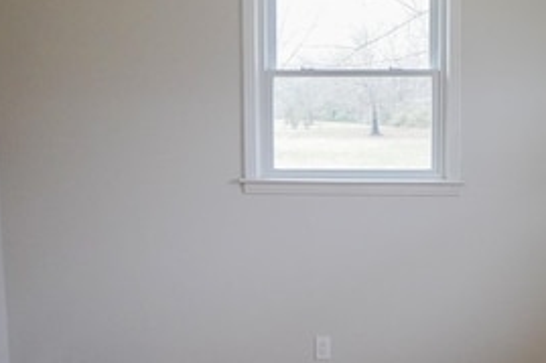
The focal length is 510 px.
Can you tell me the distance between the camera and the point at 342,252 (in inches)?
102

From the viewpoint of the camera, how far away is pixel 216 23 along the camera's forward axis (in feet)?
8.57

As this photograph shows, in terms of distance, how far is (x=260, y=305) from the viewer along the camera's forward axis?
2711 millimetres

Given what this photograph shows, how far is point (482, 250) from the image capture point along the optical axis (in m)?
2.44

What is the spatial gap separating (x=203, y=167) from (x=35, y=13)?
114cm

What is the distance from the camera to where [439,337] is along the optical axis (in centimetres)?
252

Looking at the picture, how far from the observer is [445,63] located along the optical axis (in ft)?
7.88

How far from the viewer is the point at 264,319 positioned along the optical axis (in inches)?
107

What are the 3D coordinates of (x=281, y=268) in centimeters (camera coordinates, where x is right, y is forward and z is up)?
(7, 267, -44)

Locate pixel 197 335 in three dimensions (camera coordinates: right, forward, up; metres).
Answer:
(-0.35, 2.79, -0.79)

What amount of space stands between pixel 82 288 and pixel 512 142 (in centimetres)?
234

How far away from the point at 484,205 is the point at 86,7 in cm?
223

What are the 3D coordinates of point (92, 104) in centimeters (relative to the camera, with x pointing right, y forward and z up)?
(-87, 279, 40)

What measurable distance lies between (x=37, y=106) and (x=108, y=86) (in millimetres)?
387

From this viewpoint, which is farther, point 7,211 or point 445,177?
point 7,211

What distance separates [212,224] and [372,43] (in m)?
1.24

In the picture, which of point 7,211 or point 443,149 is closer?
point 443,149

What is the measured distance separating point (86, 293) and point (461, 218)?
6.51 ft

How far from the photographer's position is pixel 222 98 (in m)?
2.65

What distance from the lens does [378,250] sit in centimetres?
255
